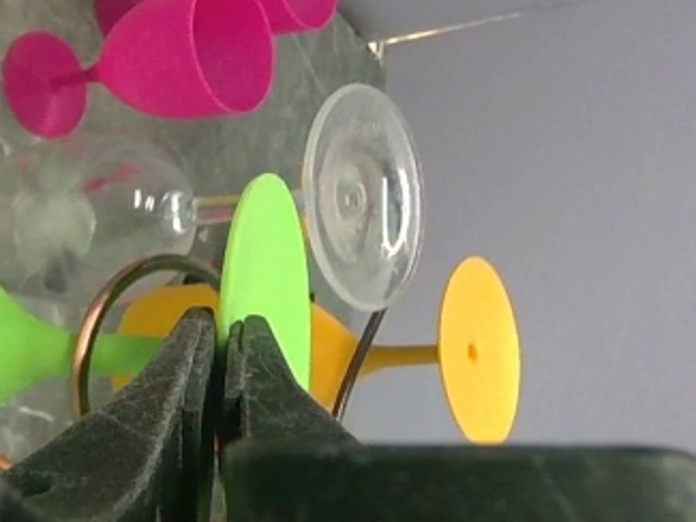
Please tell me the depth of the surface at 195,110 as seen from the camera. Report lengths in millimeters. I'd estimate 486mm.
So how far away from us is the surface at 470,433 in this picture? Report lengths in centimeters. Its depth is about 32.2cm.
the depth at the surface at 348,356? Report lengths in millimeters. I'd estimate 365mm.
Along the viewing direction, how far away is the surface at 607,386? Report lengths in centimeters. Close to 79.3cm.
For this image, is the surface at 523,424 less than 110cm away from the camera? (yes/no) Yes.
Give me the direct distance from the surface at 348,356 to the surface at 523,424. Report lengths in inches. 19.5in or so.
